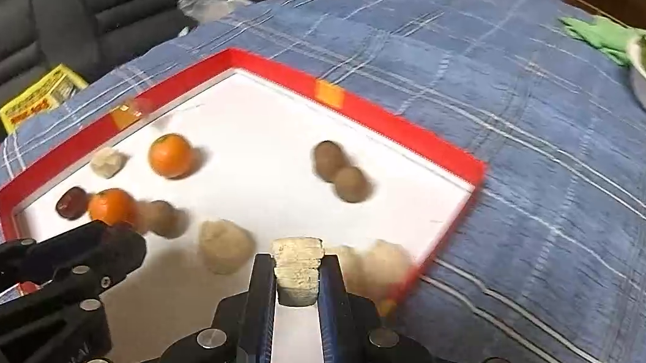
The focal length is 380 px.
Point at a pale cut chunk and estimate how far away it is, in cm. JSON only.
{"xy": [297, 277], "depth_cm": 11.0}
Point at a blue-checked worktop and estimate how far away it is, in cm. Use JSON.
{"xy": [543, 146], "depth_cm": 25.2}
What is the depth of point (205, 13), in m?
0.886
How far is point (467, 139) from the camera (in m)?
0.266
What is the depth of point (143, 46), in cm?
99.2
